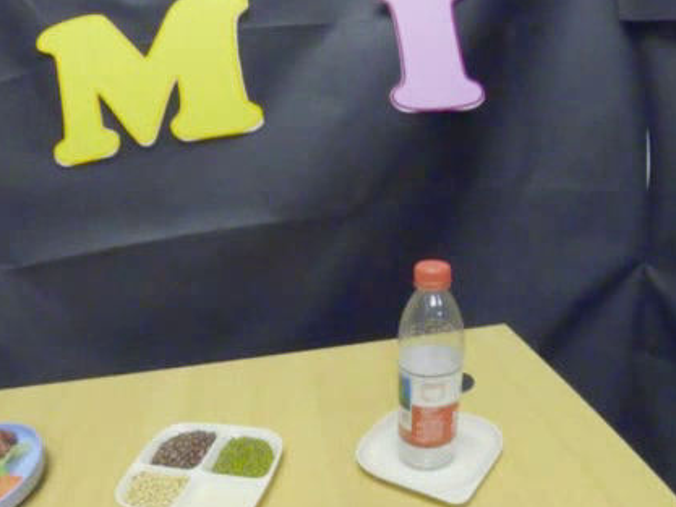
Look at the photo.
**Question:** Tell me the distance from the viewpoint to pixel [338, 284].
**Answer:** I'd estimate 0.920 meters.

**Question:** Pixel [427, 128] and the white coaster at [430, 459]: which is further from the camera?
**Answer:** Pixel [427, 128] is farther.

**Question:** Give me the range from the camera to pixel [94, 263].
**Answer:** Pixel [94, 263] sits about 0.828 meters away.

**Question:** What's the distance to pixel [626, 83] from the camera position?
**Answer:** Pixel [626, 83] sits about 0.827 meters away.

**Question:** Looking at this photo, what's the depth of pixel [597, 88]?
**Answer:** Looks like 0.843 meters.

